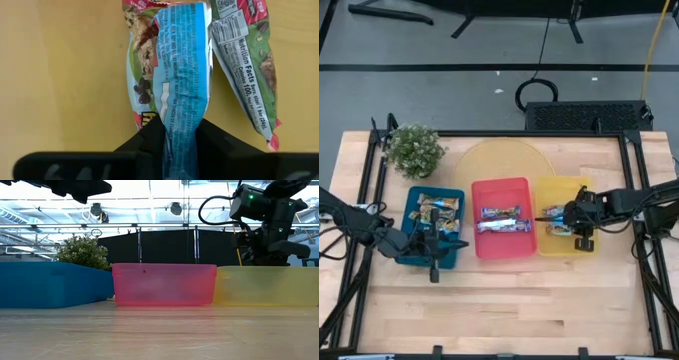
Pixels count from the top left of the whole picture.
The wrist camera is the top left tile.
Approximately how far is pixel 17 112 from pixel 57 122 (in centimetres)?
3.3

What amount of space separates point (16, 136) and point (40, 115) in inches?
1.05

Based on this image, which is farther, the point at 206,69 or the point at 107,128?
the point at 107,128

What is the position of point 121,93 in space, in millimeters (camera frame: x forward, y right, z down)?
(128, -31, 2)

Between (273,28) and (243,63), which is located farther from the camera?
(273,28)

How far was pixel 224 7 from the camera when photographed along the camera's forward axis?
0.345 ft

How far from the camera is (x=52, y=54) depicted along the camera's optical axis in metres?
0.125

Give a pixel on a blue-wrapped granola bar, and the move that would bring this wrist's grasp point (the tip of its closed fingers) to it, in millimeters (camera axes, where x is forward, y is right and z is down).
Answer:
[182,75], offset (-28, 0, -26)

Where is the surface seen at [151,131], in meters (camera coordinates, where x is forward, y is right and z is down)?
(0.075, -0.004, 0.019)

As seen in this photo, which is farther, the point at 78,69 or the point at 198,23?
the point at 78,69

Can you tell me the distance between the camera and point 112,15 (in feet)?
0.411

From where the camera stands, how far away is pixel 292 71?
13.2 centimetres

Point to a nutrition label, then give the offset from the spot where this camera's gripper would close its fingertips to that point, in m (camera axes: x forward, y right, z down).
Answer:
(247,65), offset (-0.008, 0.044, -0.035)

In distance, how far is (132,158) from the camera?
3.4 centimetres

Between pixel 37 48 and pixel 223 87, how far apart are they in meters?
0.151

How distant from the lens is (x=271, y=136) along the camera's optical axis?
0.107 m

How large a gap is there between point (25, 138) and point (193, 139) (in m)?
0.136

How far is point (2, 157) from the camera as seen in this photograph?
13.0 centimetres

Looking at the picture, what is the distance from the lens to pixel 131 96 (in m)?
0.105
